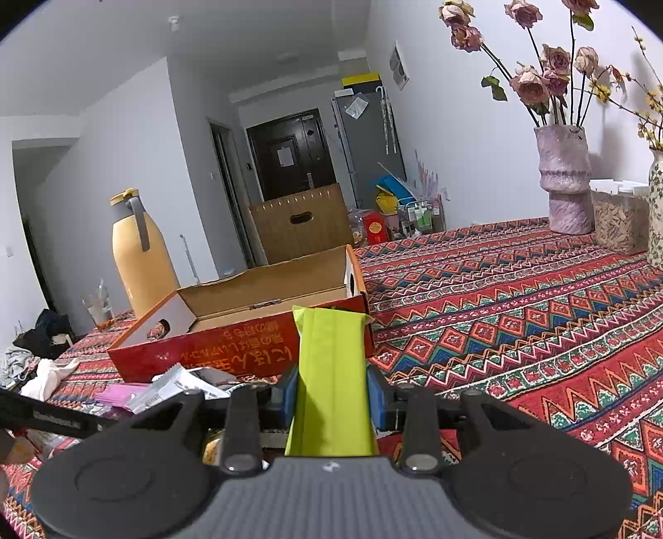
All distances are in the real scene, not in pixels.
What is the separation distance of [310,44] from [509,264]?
384.8cm

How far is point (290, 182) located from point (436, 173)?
3.252 meters

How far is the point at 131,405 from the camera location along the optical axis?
0.618 feet

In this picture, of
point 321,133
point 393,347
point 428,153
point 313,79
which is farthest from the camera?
point 321,133

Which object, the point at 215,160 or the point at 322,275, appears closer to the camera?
the point at 322,275

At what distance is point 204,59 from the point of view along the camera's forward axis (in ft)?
8.001

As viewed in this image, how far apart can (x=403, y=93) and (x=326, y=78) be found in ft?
8.765

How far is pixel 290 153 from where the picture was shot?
14.667 ft

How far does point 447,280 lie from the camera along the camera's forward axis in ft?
1.482

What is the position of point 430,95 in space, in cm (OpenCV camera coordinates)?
(58.3, -121.4, 147.6)

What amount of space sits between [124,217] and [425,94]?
5.908ft

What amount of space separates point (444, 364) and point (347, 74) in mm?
3969

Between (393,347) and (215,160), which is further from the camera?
(215,160)

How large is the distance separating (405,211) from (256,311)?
5.910 ft

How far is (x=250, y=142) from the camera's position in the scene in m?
4.380

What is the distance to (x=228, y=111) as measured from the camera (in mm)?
3693

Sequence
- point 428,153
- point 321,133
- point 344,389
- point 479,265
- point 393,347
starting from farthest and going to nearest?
point 321,133, point 428,153, point 479,265, point 393,347, point 344,389

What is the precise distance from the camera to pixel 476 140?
1.141 meters

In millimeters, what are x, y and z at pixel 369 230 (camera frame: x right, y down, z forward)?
(235, -445, 1963)

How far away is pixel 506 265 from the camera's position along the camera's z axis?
449mm

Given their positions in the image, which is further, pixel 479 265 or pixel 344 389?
pixel 479 265

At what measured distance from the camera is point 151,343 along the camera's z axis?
30.3cm

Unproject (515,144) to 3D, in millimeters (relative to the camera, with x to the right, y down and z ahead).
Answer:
(641, -543, 845)
